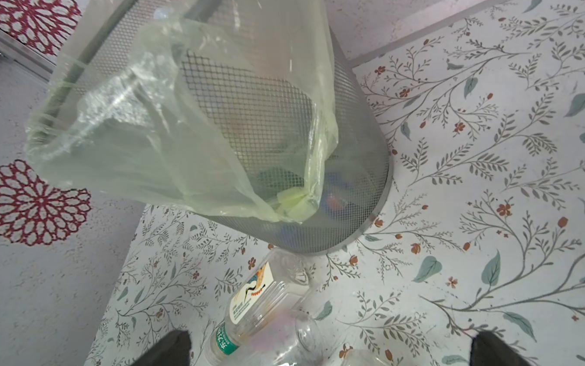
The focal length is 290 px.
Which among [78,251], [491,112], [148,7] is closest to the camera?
[491,112]

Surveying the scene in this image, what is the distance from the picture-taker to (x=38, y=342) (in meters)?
0.64

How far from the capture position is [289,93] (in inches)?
7.74

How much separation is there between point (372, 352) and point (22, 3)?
0.80 m

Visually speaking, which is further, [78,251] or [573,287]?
[78,251]

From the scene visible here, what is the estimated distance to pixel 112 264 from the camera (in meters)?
0.76

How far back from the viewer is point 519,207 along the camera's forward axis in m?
0.26

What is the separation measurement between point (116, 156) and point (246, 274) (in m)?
0.31

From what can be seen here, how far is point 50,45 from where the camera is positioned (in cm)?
67.7

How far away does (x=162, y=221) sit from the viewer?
2.241ft

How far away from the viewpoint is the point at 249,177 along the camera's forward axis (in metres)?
0.22

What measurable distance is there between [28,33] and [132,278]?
0.50m

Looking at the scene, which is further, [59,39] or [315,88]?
[59,39]

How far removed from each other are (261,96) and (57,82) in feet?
0.79

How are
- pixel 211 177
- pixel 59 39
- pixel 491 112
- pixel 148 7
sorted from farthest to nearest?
pixel 59 39
pixel 148 7
pixel 491 112
pixel 211 177

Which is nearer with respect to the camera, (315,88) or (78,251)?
(315,88)

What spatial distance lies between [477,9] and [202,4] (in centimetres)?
44.3

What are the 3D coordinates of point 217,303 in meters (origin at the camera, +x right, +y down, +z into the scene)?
(-0.110, 0.172, 0.465)

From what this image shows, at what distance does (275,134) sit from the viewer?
0.700 feet

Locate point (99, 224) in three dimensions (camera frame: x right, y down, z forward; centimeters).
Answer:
(-44.4, 9.1, 75.6)

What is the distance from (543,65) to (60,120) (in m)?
0.50

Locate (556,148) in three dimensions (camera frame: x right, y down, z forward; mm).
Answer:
(270, -34, 262)

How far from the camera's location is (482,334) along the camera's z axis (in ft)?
0.27
